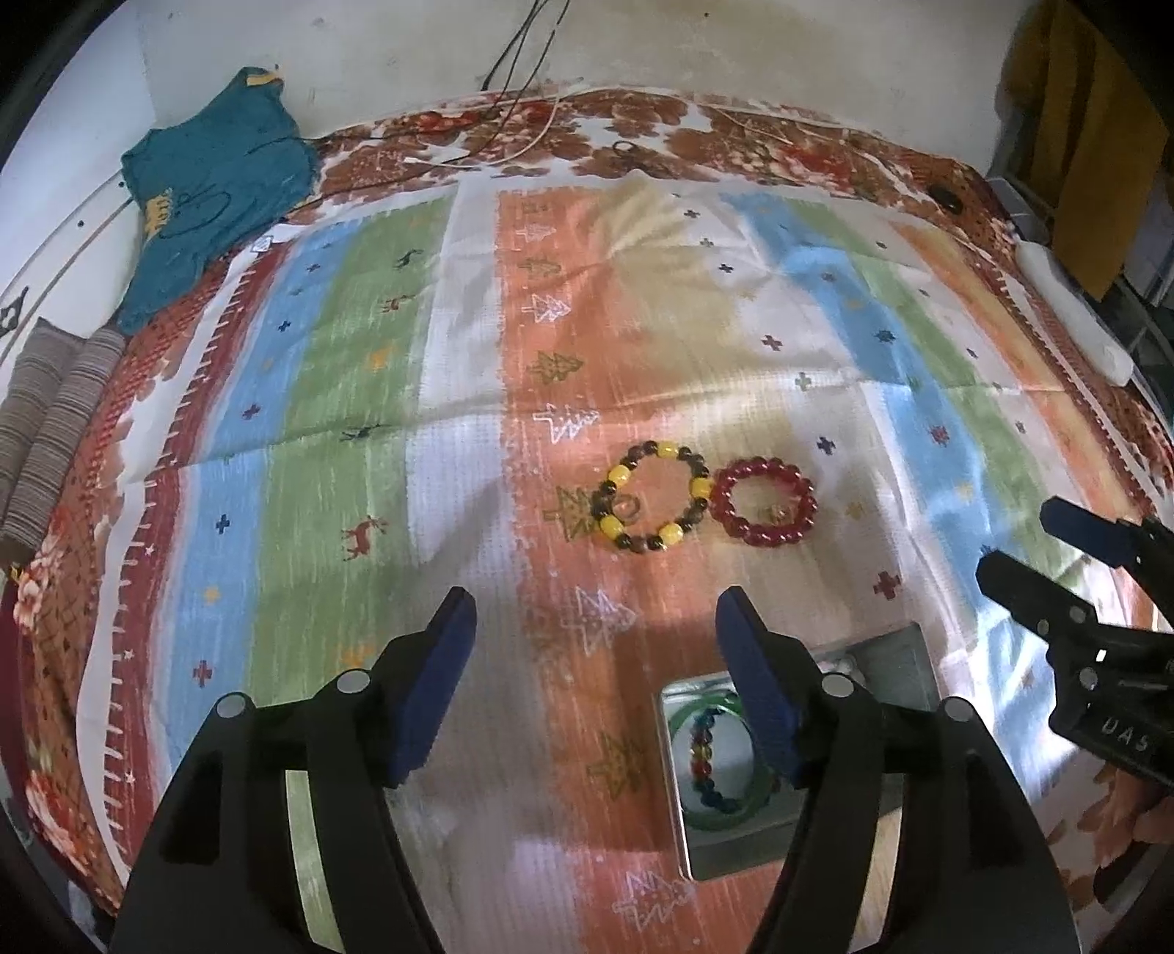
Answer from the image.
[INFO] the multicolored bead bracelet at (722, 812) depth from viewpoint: 18.3 cm
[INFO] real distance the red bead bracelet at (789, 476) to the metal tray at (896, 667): 15.4 cm
